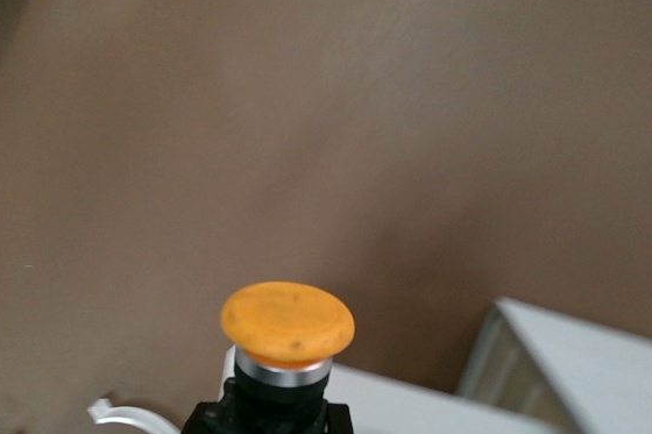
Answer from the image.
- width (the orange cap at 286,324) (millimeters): 37
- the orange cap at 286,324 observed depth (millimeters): 125
